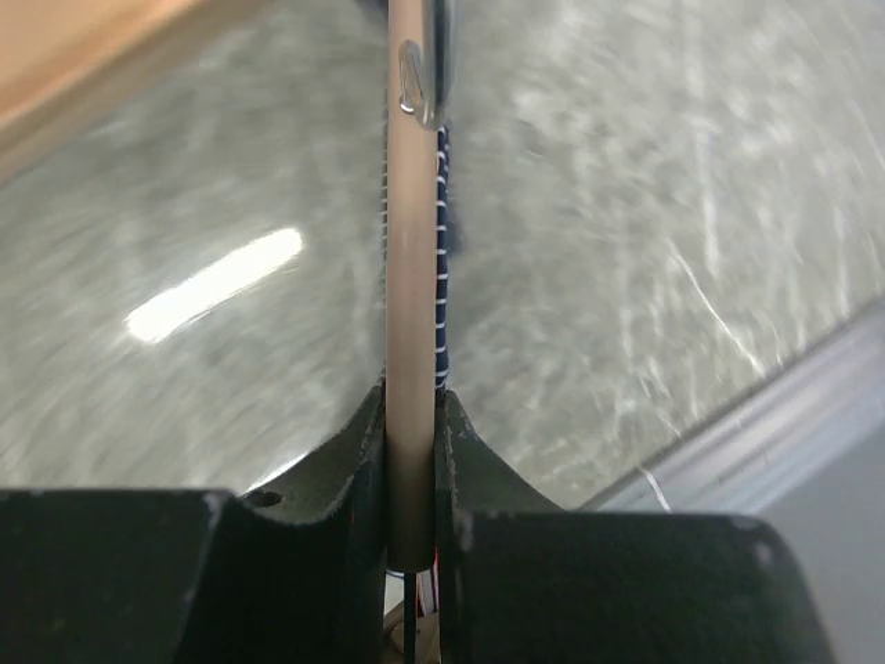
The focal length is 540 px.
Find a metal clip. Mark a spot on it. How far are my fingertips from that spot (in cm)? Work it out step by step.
Where the fingertips would meet: pixel (419, 400), depth ≈ 14.9 cm
Metal clip: pixel (425, 72), depth ≈ 11.1 cm
Forward = object depth - fingertip depth = 11.1 - 14.9 = -3.8 cm
Right of the fingertips ≈ 0.3 cm
Down from the fingertips ≈ -7.2 cm
Distance = sqrt(forward^2 + right^2 + down^2) = sqrt((-3.8)^2 + 0.3^2 + (-7.2)^2) = 8.1 cm
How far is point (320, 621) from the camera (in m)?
0.063
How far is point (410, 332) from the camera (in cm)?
11.8
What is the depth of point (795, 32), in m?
0.434
